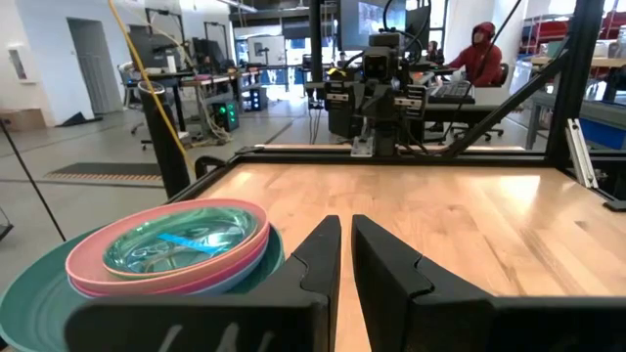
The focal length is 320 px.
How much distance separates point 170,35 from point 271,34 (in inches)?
65.58

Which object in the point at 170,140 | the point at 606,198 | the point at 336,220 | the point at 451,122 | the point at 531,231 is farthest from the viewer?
the point at 170,140

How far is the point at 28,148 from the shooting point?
4883mm

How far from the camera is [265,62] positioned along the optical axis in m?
5.55

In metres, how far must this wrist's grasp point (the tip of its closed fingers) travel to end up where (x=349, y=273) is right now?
0.29

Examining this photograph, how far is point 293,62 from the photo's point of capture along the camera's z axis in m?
5.59

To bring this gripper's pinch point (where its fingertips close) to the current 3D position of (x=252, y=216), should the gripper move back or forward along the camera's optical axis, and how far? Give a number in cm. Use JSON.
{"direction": "forward", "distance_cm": 28.1}

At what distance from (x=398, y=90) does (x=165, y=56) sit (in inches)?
194.82

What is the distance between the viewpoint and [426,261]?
72 mm

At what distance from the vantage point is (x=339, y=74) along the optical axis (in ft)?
2.00

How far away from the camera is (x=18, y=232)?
248.7 cm

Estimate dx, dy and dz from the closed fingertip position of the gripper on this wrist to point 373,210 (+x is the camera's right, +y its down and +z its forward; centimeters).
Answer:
(8.7, 3.4, 42.8)

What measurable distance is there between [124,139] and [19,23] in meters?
2.54

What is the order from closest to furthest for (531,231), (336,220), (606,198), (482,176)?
(336,220) < (531,231) < (606,198) < (482,176)

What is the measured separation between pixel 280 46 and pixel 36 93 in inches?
172.65

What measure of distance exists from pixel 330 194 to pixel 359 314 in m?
0.31

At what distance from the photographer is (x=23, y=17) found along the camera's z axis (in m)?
5.15

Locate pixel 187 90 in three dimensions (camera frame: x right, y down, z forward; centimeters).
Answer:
(-220.5, -152.5, 541.5)

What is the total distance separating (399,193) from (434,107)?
0.70 meters

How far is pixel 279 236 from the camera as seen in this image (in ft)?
1.21

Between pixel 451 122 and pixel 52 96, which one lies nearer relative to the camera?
pixel 451 122

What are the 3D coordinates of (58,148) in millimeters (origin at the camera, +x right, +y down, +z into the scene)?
(-3977, -481, 4837)

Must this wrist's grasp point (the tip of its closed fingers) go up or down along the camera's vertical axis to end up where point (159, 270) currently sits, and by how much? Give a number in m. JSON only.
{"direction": "down", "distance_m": 0.070}

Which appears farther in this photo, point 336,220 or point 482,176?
point 482,176

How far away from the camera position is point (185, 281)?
0.27 metres

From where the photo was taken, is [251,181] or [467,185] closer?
[467,185]

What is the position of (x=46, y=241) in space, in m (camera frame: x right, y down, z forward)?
(-2.030, 0.465, 2.361)
